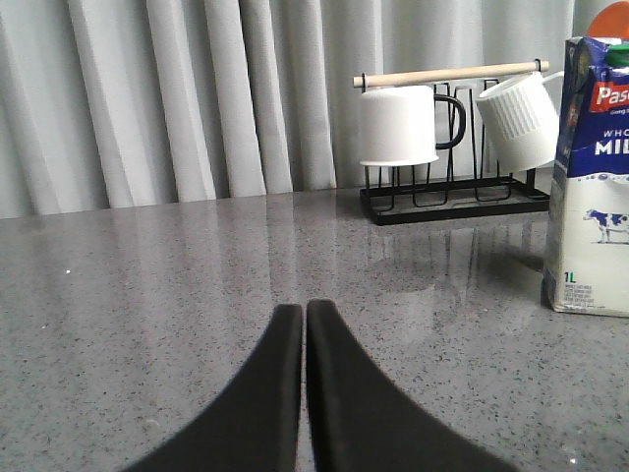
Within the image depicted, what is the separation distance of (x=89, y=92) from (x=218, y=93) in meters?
0.186

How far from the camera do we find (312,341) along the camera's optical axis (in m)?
0.098

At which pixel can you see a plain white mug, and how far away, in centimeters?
[398, 124], 54.9 centimeters

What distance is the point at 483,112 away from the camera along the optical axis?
1.911ft

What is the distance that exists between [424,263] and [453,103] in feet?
0.662

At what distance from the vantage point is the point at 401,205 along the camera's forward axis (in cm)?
65.7

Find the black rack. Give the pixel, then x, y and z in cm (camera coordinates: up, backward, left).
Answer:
[454, 192], at (3.2, -69.2, -20.0)

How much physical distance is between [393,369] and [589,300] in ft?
0.550

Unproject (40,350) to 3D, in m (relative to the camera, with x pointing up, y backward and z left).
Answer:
(-0.107, -0.383, 0.216)

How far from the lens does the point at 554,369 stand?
0.318 metres

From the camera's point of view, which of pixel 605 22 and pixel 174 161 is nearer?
pixel 605 22

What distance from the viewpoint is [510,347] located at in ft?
1.127

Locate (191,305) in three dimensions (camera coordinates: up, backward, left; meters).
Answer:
(-0.082, -0.436, 0.112)

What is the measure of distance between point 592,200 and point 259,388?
13.69 inches

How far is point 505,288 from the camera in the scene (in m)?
0.426

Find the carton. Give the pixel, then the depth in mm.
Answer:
(592, 177), 348 mm

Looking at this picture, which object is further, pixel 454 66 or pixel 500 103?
pixel 454 66

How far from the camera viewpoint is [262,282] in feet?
1.544

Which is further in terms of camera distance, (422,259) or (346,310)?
(422,259)

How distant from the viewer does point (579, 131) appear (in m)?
0.340
